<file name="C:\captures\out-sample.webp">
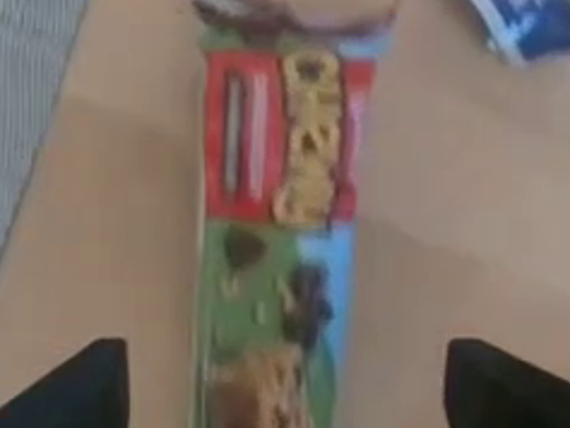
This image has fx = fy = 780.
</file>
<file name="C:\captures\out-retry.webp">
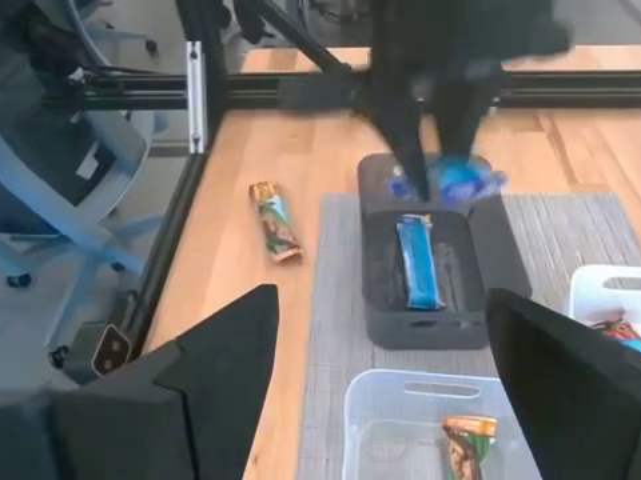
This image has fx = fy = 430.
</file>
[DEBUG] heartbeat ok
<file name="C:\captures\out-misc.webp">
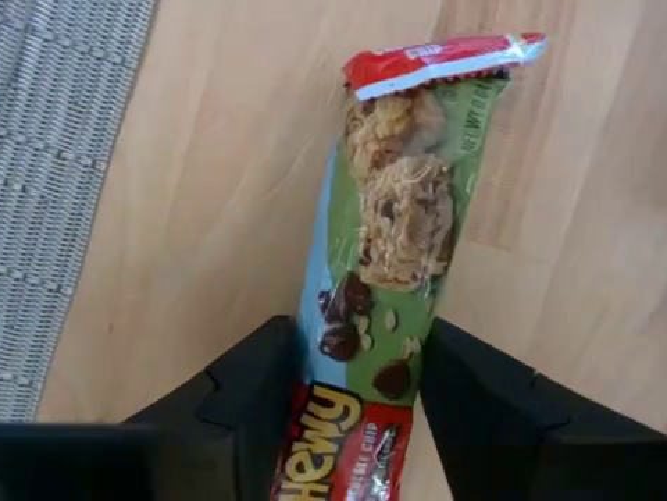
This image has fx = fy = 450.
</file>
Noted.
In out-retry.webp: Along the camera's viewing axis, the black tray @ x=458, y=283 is 446 mm out.
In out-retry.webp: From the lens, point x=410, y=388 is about 321 mm away.
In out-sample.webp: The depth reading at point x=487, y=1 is 153 mm.
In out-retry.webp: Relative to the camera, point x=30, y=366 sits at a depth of 1334 mm.
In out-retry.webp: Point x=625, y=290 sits 371 mm from the camera.
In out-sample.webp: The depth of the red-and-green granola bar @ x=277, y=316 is 144 mm.
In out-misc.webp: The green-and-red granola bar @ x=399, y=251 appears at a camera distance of 87 mm.
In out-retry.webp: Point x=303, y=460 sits 347 mm from the camera.
